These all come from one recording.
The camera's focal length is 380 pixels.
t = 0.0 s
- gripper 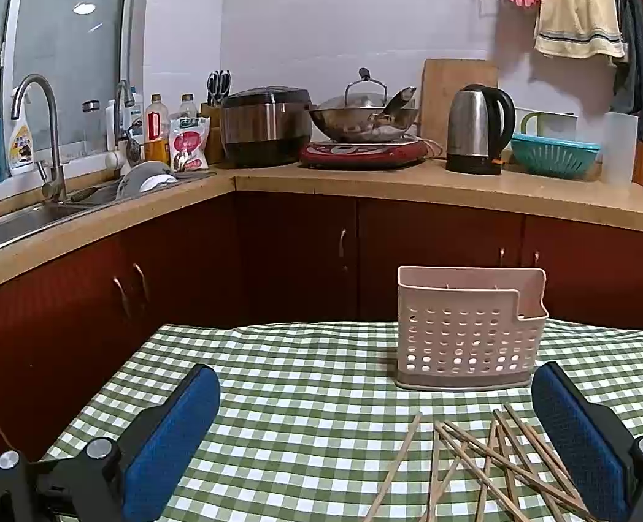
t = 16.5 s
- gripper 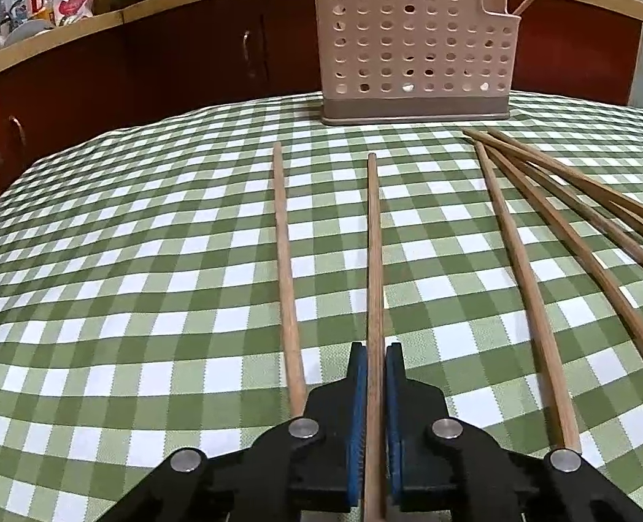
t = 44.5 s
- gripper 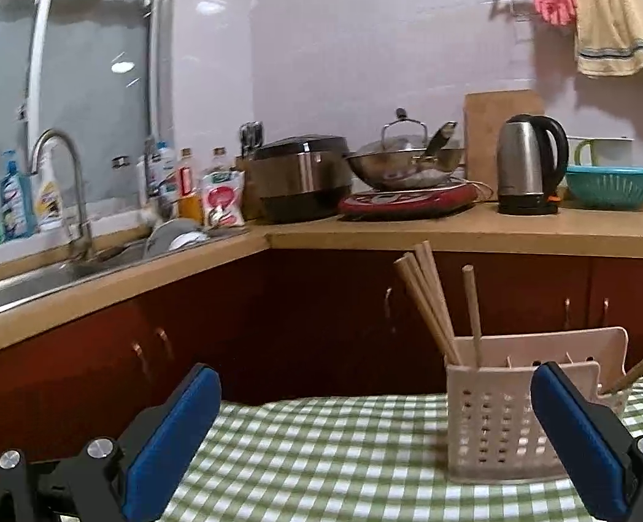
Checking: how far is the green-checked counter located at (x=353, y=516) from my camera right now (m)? 0.304
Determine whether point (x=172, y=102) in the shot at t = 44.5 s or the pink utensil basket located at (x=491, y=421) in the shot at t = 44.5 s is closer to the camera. pink utensil basket located at (x=491, y=421) in the shot at t = 44.5 s
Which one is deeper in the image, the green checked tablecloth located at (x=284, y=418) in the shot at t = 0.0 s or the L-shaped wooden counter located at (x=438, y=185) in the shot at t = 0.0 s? L-shaped wooden counter
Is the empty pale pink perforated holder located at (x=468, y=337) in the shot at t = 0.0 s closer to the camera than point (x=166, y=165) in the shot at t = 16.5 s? no
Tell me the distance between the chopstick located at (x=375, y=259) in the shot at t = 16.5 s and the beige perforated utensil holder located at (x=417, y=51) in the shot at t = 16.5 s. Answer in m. 0.211
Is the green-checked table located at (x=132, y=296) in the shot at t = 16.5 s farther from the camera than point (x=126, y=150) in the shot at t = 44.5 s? no
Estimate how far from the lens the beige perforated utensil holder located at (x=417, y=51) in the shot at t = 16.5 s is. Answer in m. 0.274
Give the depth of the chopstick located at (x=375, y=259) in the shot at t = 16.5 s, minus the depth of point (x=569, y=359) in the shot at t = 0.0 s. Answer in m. -0.286
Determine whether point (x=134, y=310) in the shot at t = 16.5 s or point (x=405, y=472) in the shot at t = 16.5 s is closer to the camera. point (x=405, y=472) in the shot at t = 16.5 s
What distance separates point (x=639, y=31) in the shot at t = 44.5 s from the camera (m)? 0.618
